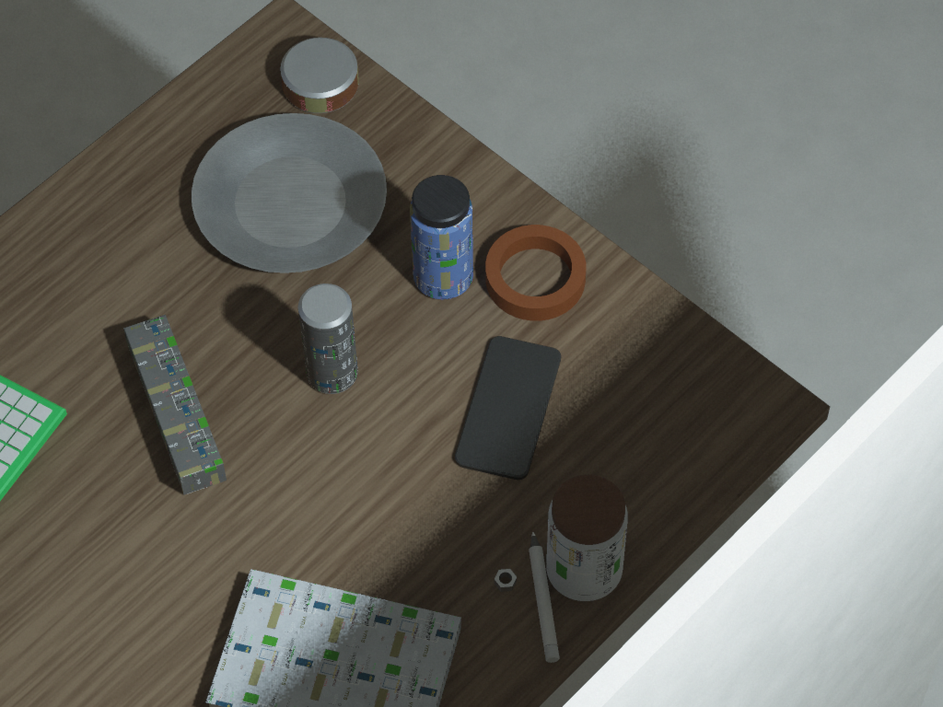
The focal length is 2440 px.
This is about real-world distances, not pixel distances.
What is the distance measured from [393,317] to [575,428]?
0.23m

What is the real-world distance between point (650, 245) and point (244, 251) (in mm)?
1068

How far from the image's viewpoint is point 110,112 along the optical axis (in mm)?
3657

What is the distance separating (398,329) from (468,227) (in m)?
0.14

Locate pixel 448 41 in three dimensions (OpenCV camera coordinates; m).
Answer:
(-0.034, -0.476, 3.723)

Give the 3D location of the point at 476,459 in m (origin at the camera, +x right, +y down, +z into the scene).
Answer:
(0.005, 0.107, 2.455)

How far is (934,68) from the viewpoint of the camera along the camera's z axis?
368.8 cm

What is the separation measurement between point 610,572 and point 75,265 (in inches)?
26.81

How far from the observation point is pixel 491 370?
2509 millimetres

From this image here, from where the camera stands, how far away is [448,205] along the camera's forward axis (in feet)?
8.03

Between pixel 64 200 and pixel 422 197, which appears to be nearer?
pixel 422 197

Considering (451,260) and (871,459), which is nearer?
(871,459)

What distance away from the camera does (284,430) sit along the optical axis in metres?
2.48

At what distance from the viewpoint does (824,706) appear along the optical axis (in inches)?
93.10

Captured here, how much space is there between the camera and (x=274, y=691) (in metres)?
2.31

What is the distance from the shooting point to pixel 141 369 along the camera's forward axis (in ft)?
8.14

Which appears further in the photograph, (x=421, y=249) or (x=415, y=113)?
(x=415, y=113)

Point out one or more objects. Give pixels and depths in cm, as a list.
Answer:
- book (331, 649): 233.2 cm
- can (320, 75): 267.8 cm
